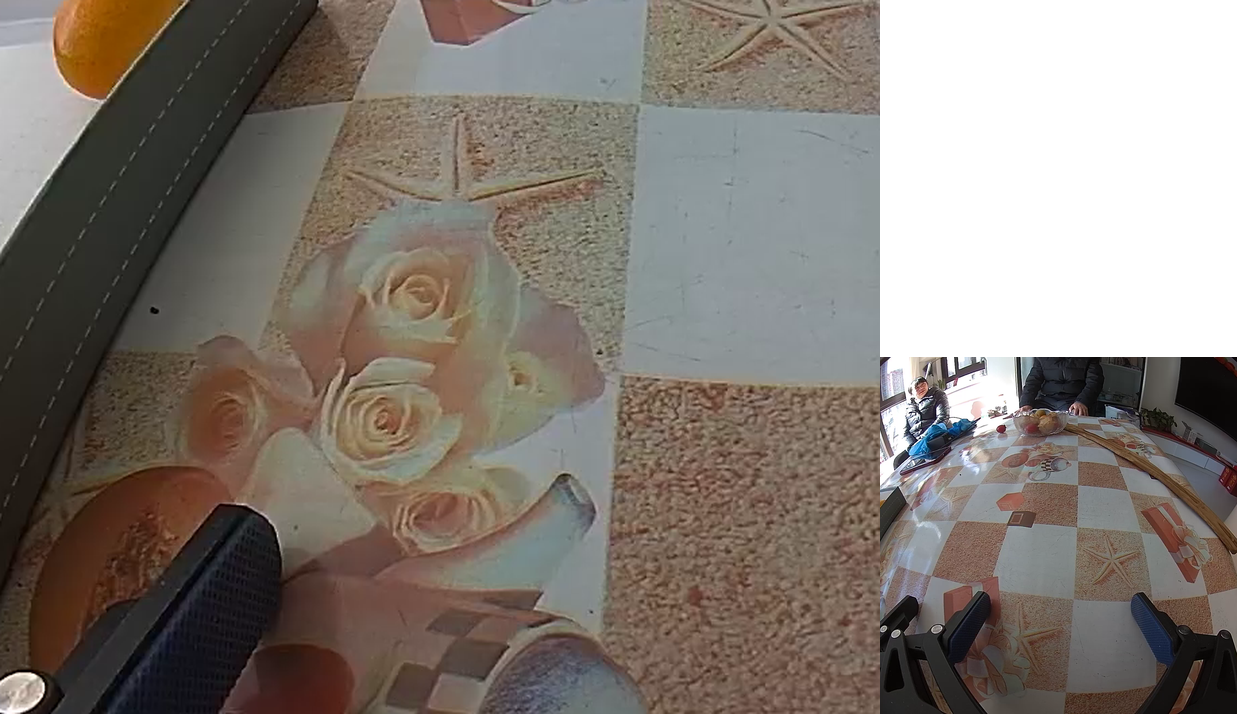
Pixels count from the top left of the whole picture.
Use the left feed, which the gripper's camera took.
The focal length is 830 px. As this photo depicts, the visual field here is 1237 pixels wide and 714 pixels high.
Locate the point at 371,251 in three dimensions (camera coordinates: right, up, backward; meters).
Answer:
(-0.013, 0.019, -0.153)

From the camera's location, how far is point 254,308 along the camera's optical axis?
151mm

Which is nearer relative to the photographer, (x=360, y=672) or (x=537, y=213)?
(x=360, y=672)

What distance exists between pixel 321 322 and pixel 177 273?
0.04 metres

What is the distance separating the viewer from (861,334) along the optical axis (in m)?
0.12

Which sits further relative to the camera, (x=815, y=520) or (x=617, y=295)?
(x=617, y=295)

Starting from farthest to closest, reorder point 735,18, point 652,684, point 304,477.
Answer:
1. point 735,18
2. point 304,477
3. point 652,684

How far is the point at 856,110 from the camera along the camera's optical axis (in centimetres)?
15.1

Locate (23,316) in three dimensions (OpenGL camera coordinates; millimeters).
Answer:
(-71, 5, -128)

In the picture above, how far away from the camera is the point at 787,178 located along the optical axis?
0.476 ft

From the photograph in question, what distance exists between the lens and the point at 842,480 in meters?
0.11

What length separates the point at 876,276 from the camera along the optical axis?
0.13 m

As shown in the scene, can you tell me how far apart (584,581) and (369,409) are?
4.4cm

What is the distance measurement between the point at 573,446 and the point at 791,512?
34mm

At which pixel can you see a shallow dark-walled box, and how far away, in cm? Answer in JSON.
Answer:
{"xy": [162, 116], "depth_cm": 15.5}

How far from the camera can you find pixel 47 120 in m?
0.20

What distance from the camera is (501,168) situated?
0.16 m

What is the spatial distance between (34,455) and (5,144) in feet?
0.35
